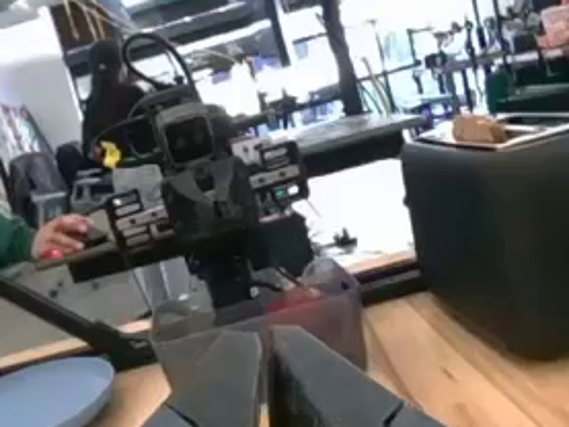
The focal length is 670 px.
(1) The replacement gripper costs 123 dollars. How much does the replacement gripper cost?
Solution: 123 dollars
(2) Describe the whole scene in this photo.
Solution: The view is tilted and looks past dark gripper fingers across a wooden tabletop, with a black toaster on the right, a translucent bin in the middle and part of a blue plate on the left. Another dark robot arm or gripper stands behind the bin, and someone's hand in a green sleeve shows at the left edge. The background looks like a busy, bright workspace with equipment and large windows.
(3) how far away is the toast slice at (x=477, y=126) from the camera in this shot
(Unit: cm)
Solution: approximately 61.4 cm
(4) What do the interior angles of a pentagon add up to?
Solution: The interior angles of a pentagon add up to 540 degrees.
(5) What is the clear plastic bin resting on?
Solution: A wooden table
(6) Out of the spot at (x=535, y=315) and the spot at (x=434, y=177), which one is the farther away?
Solution: the spot at (x=434, y=177)
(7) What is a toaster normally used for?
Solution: Browning slices of bread
(8) Checking: how far is the spot at (x=428, y=272) from my camera right now? (Unit: cm)
Solution: approximately 72.4 cm
